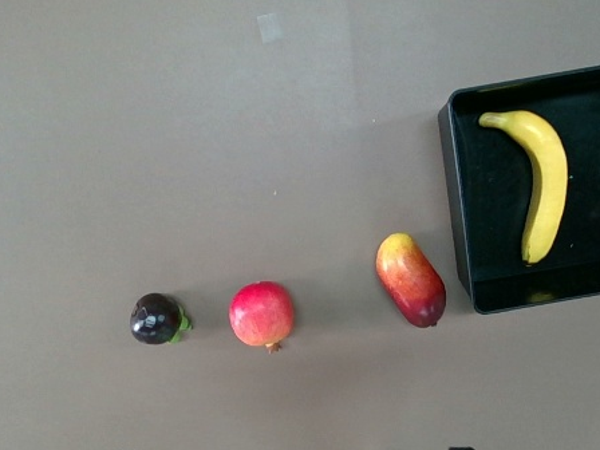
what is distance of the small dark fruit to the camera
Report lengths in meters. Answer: I'd estimate 0.621m.
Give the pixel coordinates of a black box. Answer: (462,205)
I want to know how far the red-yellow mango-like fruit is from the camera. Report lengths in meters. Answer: Depth: 0.596m.
